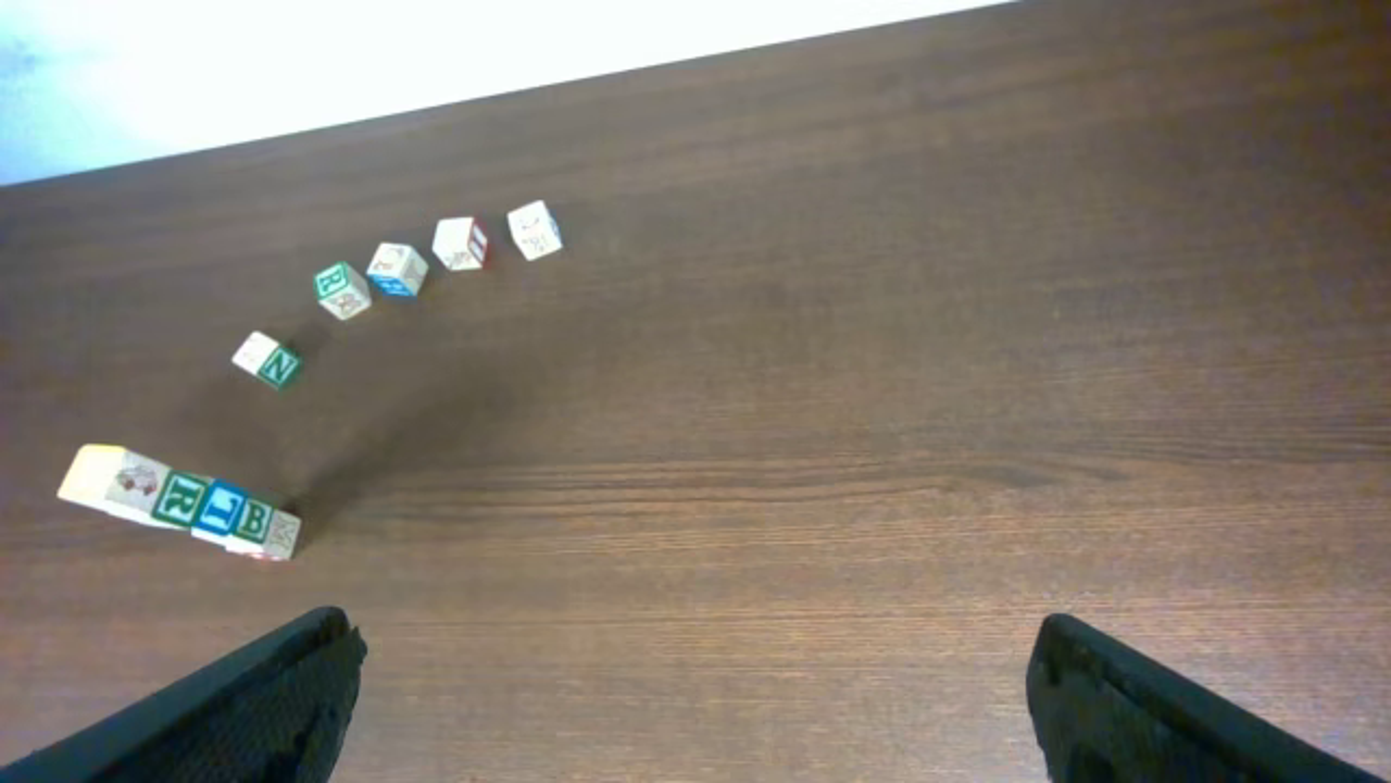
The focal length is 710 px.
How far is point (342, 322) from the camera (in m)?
0.59
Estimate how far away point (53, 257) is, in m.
0.70
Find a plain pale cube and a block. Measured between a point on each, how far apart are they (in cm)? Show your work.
Plain pale cube: at (114, 481), depth ≈ 37.8 cm
Block: at (461, 240), depth ≈ 55.8 cm
Gap in the image plane ≈ 21.3 cm
Depth gap = 55.8 − 37.8 = 18.0 cm
Total distance = √(gap in the image plane² + depth gap²) = √(21.3² + 18.0²) = 27.9 cm
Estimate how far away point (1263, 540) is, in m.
0.38
